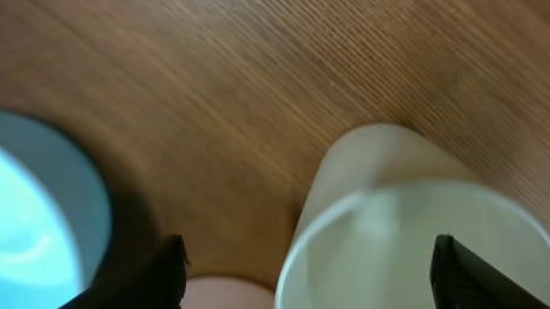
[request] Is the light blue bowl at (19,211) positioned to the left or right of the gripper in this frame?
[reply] Left.
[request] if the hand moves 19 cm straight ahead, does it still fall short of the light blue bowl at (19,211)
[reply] No.
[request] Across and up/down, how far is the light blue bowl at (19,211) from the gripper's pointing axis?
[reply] 15.0 cm to the left and 5.9 cm down.
